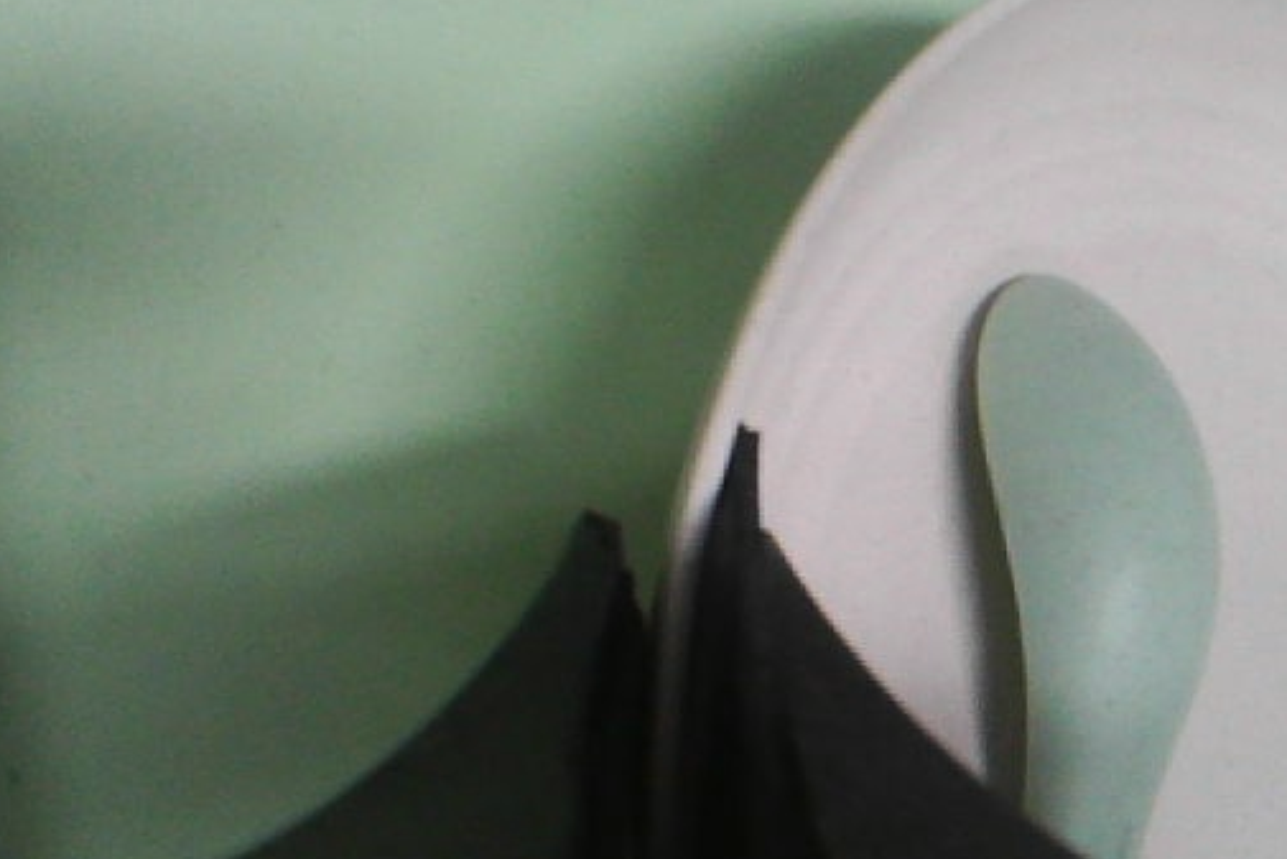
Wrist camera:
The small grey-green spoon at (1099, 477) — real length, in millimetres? 86 millimetres.
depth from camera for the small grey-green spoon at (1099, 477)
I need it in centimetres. 19.4 centimetres.
